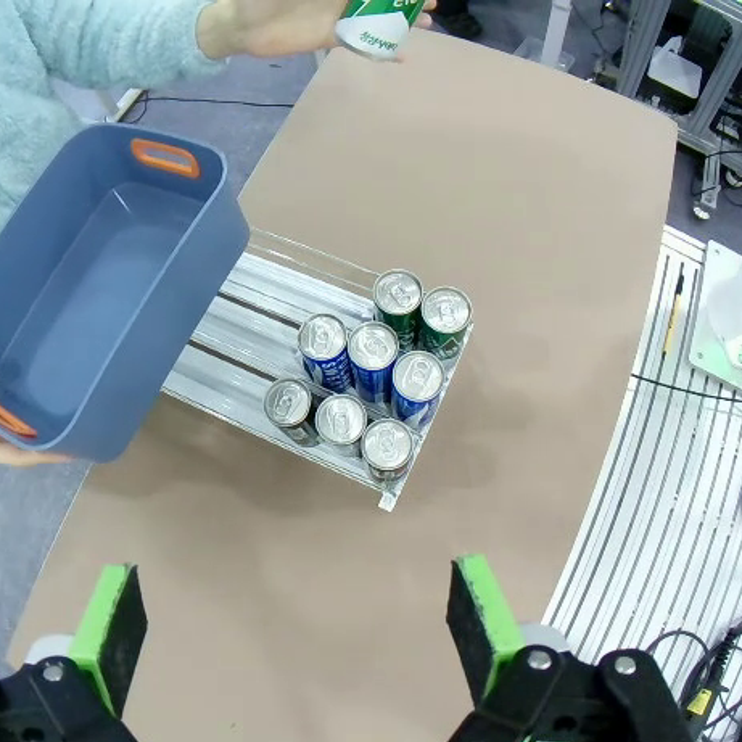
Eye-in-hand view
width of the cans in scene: 0.04 meters
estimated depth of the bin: 0.58 meters
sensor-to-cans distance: 0.59 meters
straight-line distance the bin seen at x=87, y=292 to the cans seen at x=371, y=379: 0.31 meters
